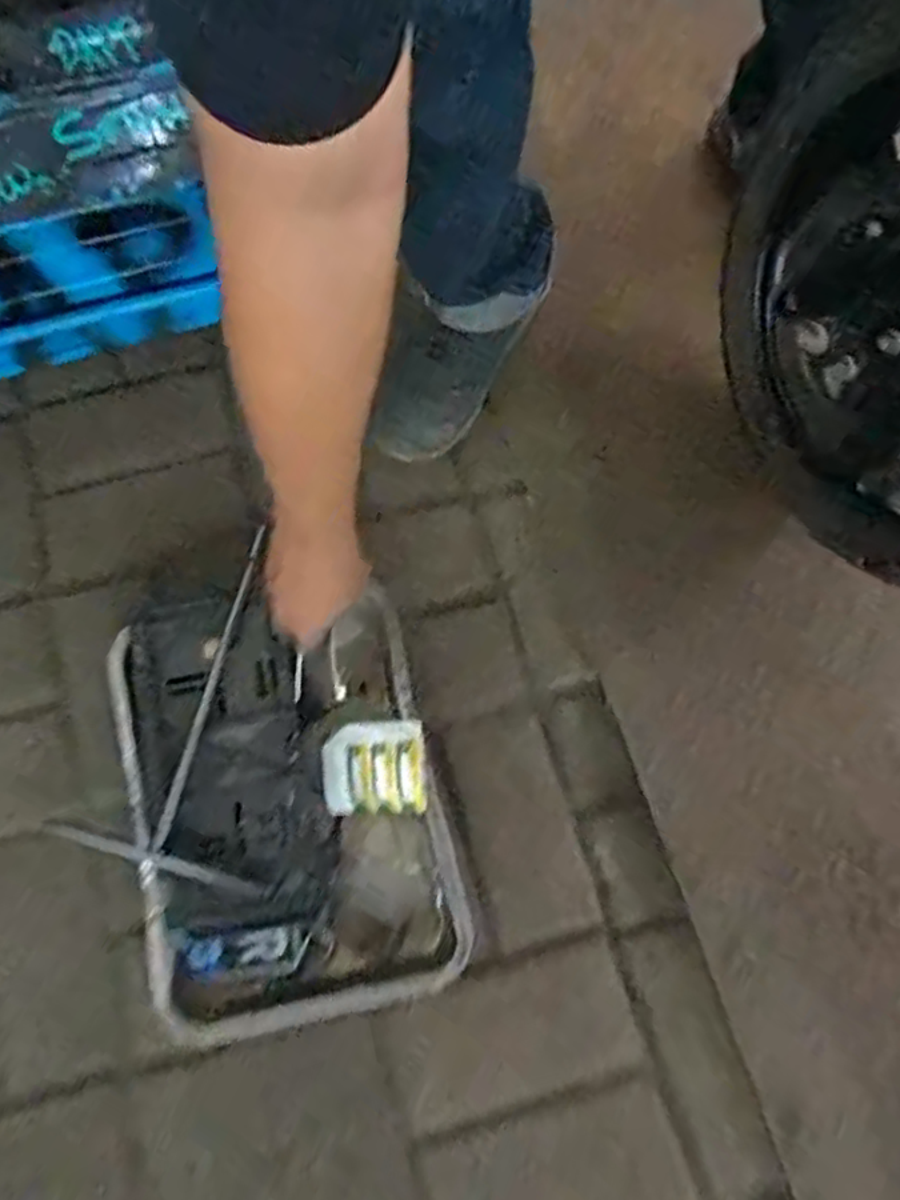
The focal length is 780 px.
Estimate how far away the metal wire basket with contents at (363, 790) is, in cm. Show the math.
Edge pixels: (254, 561), (358, 1014)
Actual span ≈ 40.8 cm
Apparent span = √((358 − 254)² + (1014 − 561)²) = 465 px
Depth = focal length × actual span ÷ apparent span = 780 × 40.8 ÷ 465 = 68.4 cm
